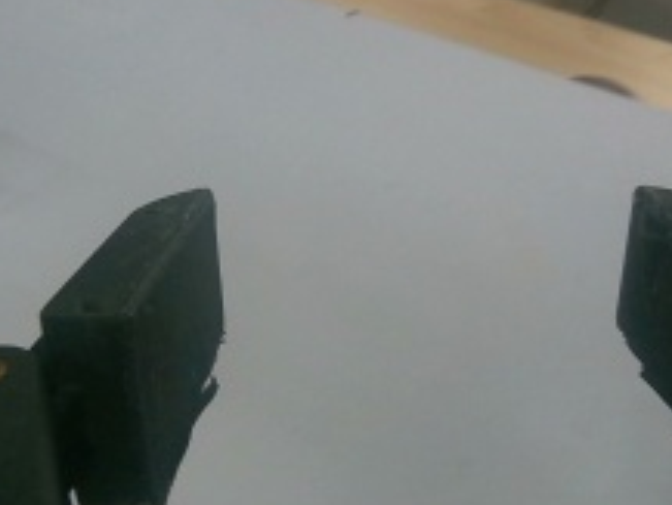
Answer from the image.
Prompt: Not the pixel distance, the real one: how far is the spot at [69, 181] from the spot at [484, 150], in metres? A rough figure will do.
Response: Close to 0.20m.

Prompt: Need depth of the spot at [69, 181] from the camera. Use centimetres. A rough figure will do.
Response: Looks like 31cm.

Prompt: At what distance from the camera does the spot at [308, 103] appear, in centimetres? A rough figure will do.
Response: Close to 35cm.

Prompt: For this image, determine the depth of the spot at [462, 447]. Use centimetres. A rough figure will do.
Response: Around 23cm.

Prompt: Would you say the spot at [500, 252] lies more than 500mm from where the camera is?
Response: No

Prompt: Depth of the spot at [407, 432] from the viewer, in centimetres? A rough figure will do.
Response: 24cm or so.

